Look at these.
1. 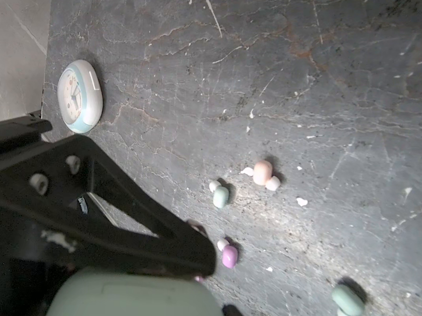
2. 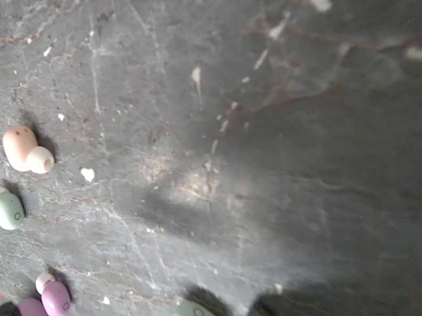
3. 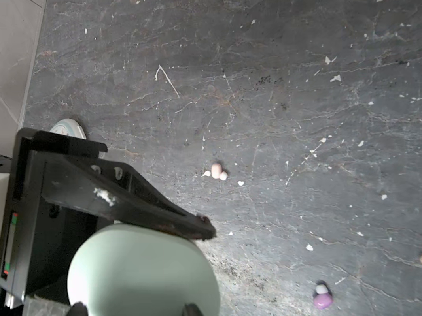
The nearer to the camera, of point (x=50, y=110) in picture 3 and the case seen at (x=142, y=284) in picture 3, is the case seen at (x=142, y=284) in picture 3.
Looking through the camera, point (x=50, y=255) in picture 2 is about 145 mm away.
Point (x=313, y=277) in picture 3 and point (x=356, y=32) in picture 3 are 291 mm apart.
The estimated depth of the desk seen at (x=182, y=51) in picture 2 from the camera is 82 mm.
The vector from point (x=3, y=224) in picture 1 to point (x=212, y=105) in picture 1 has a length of 247 mm.
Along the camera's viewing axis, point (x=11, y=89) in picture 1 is 533 mm out.
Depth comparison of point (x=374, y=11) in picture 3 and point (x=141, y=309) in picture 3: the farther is point (x=374, y=11) in picture 3.
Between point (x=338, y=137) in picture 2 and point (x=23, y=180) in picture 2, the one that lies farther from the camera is point (x=23, y=180) in picture 2.
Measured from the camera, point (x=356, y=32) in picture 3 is 389 mm away.
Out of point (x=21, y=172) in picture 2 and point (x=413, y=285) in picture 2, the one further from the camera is point (x=21, y=172) in picture 2.
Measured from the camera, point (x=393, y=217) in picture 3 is 372 mm away.
